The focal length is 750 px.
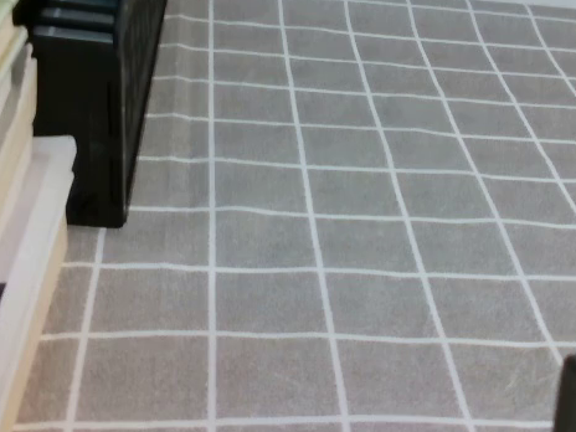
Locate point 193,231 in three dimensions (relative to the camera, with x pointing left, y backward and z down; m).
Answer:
(0.043, -0.345, 0.007)

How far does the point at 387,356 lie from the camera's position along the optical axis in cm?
30.7

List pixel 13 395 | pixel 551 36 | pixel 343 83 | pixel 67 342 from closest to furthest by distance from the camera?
pixel 13 395
pixel 67 342
pixel 343 83
pixel 551 36

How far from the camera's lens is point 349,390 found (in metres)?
0.291

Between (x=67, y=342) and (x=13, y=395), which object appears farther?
(x=67, y=342)

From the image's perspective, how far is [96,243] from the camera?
330 millimetres

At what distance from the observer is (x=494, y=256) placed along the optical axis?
0.362 m

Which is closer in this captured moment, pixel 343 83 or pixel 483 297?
pixel 483 297

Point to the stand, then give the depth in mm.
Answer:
(106, 55), 285 mm

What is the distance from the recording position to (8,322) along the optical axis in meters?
0.242

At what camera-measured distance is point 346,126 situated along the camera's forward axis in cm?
42.8

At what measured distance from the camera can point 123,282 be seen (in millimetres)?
316

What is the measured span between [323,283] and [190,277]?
0.058 metres

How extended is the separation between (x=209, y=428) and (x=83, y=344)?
0.059 meters

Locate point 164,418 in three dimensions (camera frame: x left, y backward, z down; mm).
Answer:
(44, -271, 72)

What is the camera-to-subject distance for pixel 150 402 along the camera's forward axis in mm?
274

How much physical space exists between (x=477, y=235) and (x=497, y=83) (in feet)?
0.507

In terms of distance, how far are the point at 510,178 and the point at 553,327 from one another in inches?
4.16
